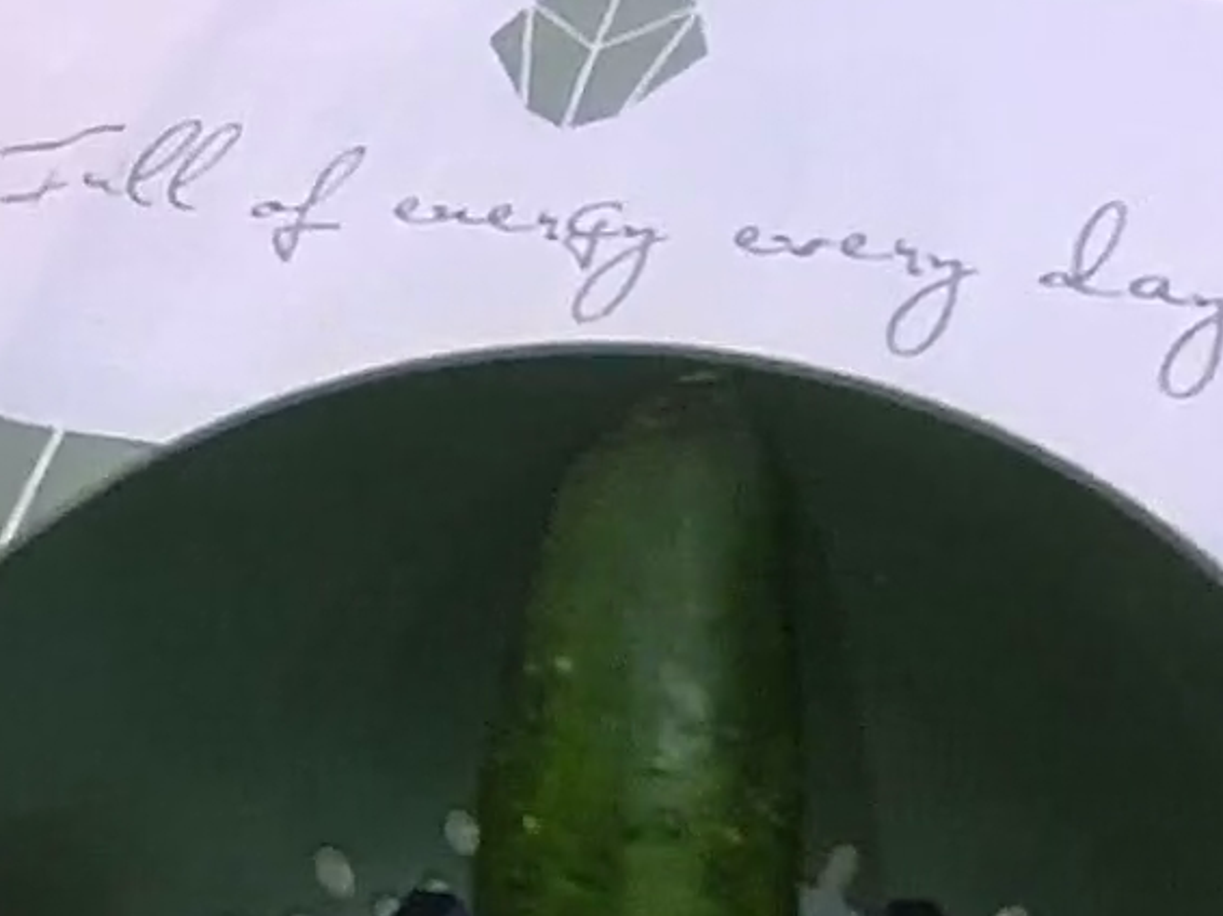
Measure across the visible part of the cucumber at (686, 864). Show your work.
Physical span ~ 3.7 cm
Edges: (475, 845), (804, 875)
Span in the image = sqrt((804 - 475)**2 + (875 - 845)**2) = 330 px
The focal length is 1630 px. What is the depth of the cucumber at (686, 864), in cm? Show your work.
Distance from the camera = focal length * physical span / span in the image = 1630 * 3.7 / 330 = 18.3 cm
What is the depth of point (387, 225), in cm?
32.9
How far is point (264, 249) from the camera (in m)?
0.330
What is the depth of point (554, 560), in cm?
18.6
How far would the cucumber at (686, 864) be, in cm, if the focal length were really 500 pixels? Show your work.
Distance from the camera = focal length * physical span / span in the image = 500 * 3.7 / 330 = 5.6 cm
